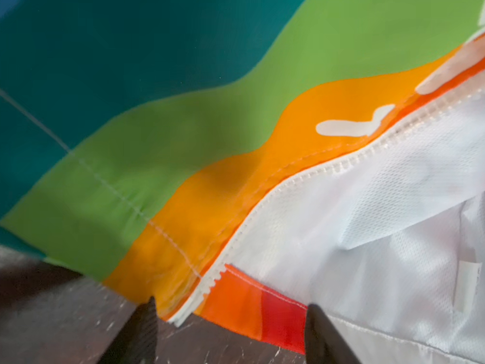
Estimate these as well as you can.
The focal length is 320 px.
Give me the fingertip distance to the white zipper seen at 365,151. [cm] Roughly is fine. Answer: about 8 cm
